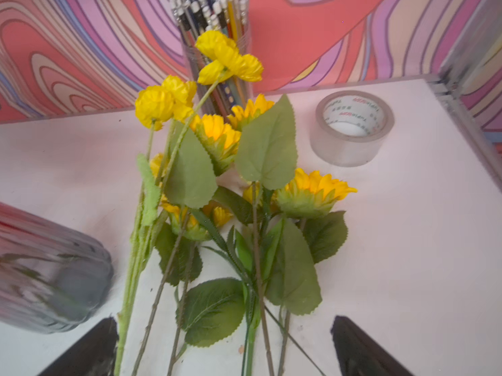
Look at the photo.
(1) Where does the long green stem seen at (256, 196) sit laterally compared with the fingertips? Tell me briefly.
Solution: Best guess: 32 millimeters to the right.
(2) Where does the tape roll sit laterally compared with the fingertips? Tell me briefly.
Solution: Best guess: 201 millimeters to the right.
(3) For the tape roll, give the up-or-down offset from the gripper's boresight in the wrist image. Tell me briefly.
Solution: Target offset 34 millimeters up.
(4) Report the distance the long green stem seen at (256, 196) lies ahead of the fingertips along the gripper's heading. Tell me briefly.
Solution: Something like 171 millimeters.
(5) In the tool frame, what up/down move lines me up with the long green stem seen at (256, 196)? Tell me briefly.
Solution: You'd move 23 millimeters down.
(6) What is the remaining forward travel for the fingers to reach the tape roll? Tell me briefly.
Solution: I'd say 311 millimeters.
